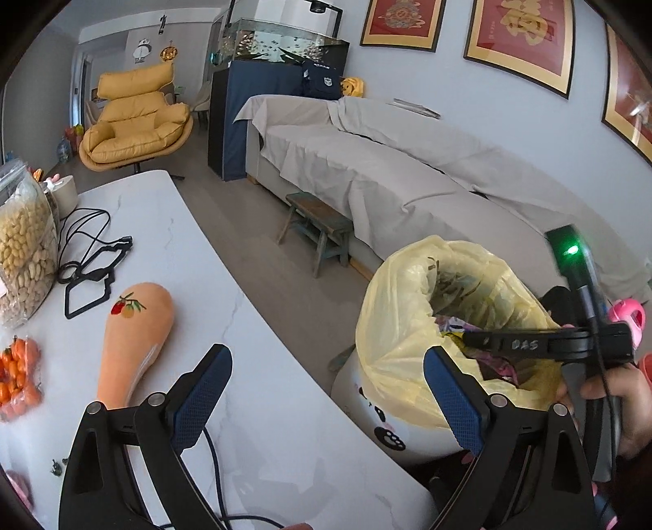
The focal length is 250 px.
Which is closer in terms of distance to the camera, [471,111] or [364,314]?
[364,314]

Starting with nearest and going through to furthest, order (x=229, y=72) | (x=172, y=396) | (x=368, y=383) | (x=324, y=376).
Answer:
(x=172, y=396) → (x=368, y=383) → (x=324, y=376) → (x=229, y=72)

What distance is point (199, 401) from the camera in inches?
2.91

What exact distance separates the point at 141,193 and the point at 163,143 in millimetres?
830

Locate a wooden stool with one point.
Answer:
(318,228)

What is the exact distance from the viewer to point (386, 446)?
246mm

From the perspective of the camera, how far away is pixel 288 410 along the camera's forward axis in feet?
0.782

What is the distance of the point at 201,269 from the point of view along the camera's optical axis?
37.3 centimetres

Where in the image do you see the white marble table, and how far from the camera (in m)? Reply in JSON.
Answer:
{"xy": [265, 387], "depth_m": 0.254}

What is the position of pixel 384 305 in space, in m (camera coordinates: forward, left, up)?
(0.203, -0.048, -0.024)

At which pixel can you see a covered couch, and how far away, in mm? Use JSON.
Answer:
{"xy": [387, 171], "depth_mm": 900}

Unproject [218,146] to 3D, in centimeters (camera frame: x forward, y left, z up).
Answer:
(149.8, 77.1, 92.3)

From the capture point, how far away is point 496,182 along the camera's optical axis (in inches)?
37.29

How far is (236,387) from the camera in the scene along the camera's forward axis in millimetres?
247

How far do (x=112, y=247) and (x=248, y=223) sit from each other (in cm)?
90.5

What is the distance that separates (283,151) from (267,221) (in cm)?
38.3

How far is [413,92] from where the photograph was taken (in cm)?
129.4

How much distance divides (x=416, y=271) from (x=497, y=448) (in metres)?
0.211

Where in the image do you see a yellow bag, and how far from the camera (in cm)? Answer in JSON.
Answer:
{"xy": [391, 326], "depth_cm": 18.7}

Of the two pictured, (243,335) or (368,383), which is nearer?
(368,383)

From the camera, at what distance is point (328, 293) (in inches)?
37.98
